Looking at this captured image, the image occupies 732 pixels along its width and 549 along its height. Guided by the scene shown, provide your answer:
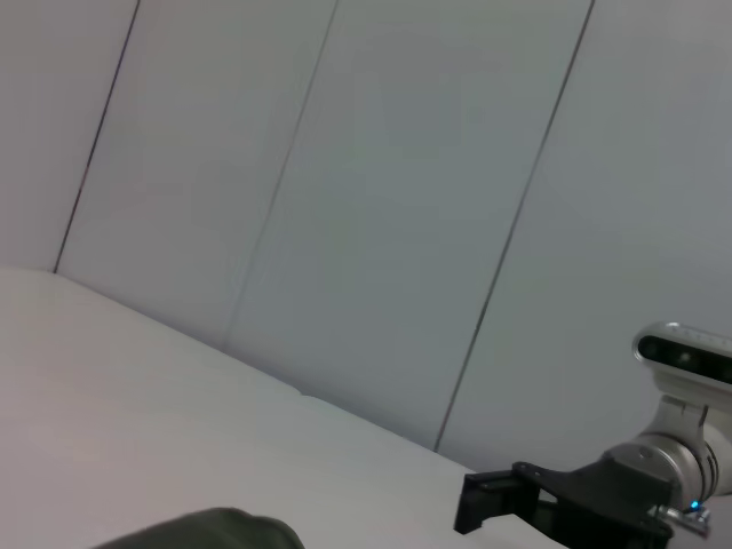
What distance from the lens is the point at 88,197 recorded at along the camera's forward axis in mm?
1265

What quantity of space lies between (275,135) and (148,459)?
2.130ft

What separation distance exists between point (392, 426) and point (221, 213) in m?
0.45

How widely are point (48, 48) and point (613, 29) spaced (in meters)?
0.86

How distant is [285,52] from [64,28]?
366 mm

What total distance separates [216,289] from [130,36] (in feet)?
1.62

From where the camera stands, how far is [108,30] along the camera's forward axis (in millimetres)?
1222

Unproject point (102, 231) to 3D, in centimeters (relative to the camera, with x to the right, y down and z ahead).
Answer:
(-45.6, -8.5, 125.0)

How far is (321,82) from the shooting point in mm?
1097

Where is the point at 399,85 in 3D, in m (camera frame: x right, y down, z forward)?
(0.062, -0.288, 1.037)

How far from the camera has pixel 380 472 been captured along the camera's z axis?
2.552 ft

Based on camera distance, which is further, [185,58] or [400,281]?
[185,58]

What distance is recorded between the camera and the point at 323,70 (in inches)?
43.23

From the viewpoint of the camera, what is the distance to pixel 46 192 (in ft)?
3.99

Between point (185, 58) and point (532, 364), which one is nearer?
point (532, 364)

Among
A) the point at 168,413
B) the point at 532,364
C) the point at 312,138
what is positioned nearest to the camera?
the point at 168,413

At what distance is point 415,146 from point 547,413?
416 mm

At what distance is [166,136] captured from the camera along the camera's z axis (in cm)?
121.0

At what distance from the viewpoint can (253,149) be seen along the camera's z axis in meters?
1.14

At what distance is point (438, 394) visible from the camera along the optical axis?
0.97m

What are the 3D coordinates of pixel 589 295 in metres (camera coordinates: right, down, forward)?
(0.296, 0.021, 0.897)

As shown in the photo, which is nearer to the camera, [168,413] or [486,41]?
[168,413]

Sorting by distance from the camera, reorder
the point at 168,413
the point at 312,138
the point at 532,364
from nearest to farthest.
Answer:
the point at 168,413 < the point at 532,364 < the point at 312,138
